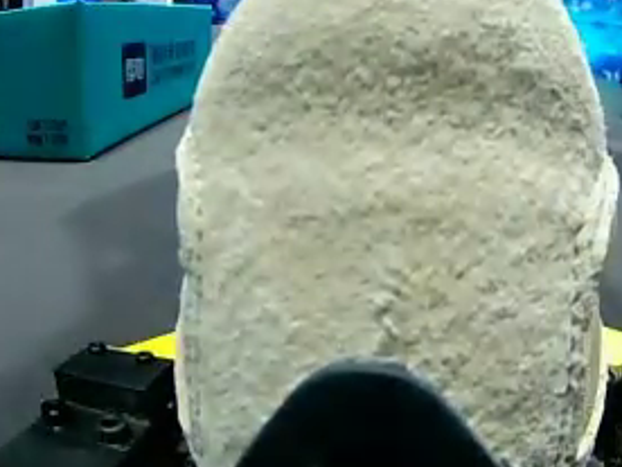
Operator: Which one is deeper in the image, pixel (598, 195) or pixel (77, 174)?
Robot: pixel (77, 174)
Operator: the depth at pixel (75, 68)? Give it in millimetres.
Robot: 365mm
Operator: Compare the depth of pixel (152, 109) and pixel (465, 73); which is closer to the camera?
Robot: pixel (465, 73)
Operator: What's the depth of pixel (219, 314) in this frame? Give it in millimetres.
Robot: 64mm
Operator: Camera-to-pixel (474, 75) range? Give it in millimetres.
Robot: 57mm
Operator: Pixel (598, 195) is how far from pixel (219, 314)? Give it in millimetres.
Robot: 55mm
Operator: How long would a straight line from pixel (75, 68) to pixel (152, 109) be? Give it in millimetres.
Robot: 154mm
